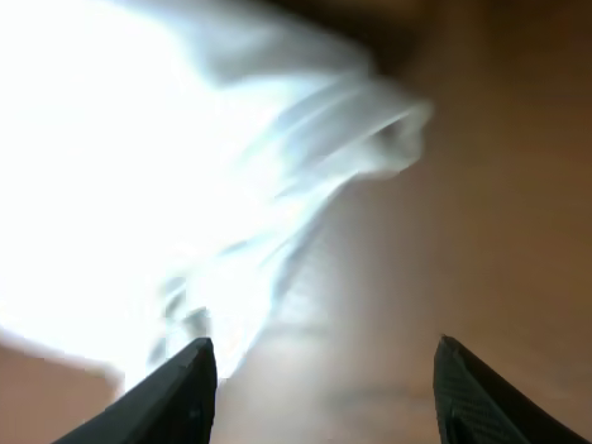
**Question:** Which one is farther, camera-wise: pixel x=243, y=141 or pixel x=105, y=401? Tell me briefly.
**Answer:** Of the two, pixel x=243, y=141 and pixel x=105, y=401, the farther is pixel x=105, y=401.

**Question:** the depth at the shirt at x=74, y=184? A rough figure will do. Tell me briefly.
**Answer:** In this image, the depth of the shirt at x=74, y=184 is roughly 8 in.

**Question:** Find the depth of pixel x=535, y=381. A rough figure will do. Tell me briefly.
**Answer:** The distance from the camera to pixel x=535, y=381 is 8 in.

